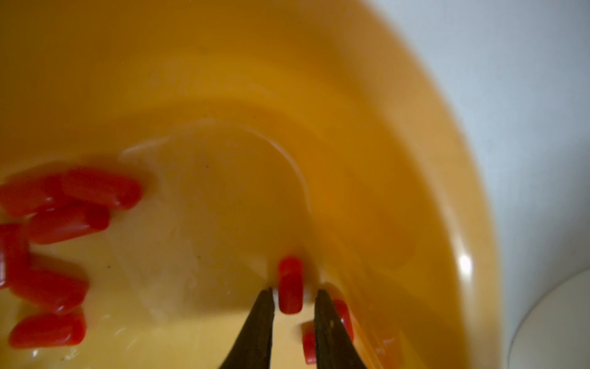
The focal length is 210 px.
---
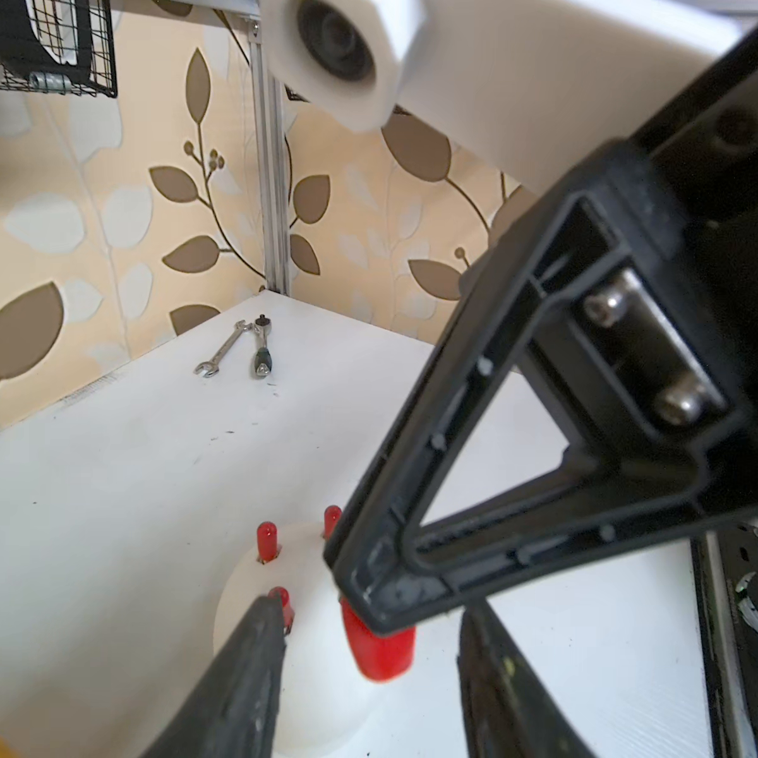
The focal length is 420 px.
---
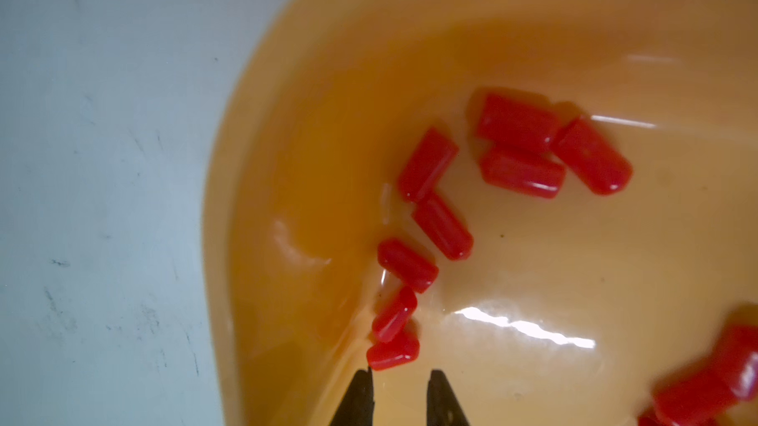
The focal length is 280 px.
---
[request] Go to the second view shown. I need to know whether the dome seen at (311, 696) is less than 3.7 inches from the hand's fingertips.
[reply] no
